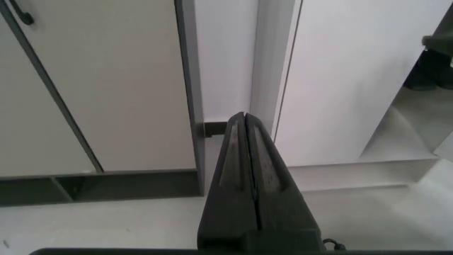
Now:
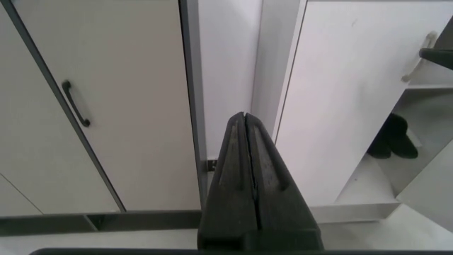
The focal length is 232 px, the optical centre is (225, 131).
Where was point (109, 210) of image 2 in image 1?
[82, 171]
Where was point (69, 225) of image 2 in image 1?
[42, 195]
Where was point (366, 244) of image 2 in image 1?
[395, 211]
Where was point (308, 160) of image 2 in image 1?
[328, 91]
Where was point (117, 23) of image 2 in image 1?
out of view
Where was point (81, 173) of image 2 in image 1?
[39, 113]
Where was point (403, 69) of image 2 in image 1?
out of view
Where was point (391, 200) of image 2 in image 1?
[427, 155]
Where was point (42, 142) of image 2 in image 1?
out of view
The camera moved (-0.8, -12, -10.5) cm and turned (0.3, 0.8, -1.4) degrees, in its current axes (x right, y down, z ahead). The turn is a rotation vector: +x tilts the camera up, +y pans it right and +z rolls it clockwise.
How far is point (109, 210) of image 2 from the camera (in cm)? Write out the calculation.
Same point in image 1: (82, 171)
Lens distortion: small
With the camera's turn undone = (82, 171) rotated by (-0.3, -0.8, 1.4) degrees = (76, 169)
Shift in y = 169 - 210 = -41 px
Pixels from centre = 169 - 131 = 38 px
Depth = (focal length * move down - pixels from centre * move ahead) / shift = (232 * (-12) - 38 * (-10.5)) / (-41) = (-2784 - (-399)) / (-41) = -2385 / (-41) = 58.2 cm
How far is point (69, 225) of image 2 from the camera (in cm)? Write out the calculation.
Same point in image 1: (42, 195)
Lens distortion: small
With the camera's turn undone = (42, 195) rotated by (-0.3, -0.8, 1.4) degrees = (35, 192)
Shift in x = 35 - 69 = -34 px
Pixels from centre = 35 - 225 = -190 px
Depth = (focal length * move right - pixels from centre * move ahead) / shift = (232 * (-0.8) - (-190) * (-10.5)) / (-34) = (-185.6 - 1995) / (-34) = -2180.6 / (-34) = 64.1 cm
